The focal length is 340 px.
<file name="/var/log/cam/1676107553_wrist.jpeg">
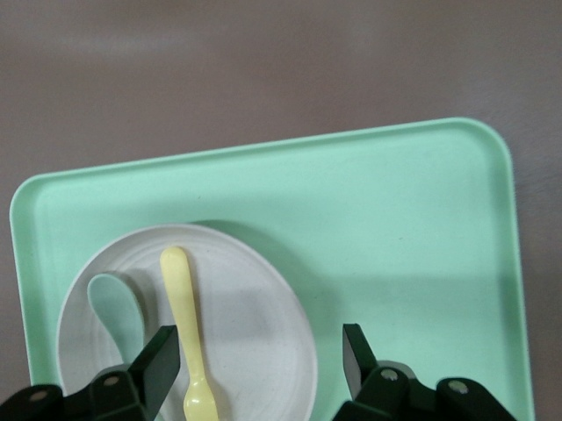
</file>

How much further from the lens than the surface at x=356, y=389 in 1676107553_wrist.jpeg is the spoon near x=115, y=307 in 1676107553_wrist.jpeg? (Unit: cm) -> 12.6 cm
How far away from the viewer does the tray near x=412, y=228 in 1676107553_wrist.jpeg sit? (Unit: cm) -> 23.7 cm
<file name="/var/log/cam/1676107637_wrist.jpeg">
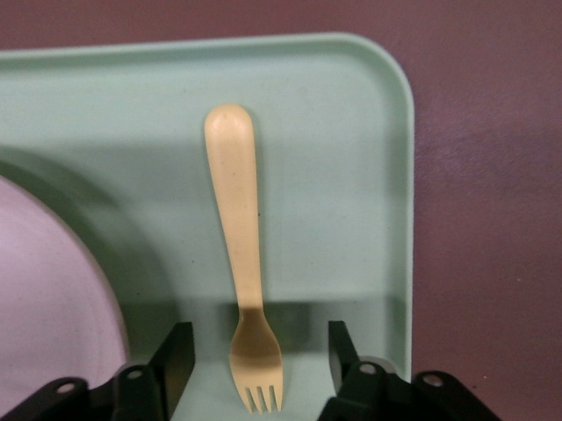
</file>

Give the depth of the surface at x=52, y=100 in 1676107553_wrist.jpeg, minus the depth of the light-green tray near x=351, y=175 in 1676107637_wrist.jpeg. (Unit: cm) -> 12.2 cm
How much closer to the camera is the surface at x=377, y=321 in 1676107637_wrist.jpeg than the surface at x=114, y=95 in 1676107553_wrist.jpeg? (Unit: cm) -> 10.1 cm
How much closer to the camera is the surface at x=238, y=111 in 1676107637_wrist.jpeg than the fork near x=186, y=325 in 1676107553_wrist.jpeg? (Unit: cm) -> 10.5 cm
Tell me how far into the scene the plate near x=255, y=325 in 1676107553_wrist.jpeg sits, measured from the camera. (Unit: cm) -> 25.4 cm
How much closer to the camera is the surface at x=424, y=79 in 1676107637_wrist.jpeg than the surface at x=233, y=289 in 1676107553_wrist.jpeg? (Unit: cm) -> 9.8 cm
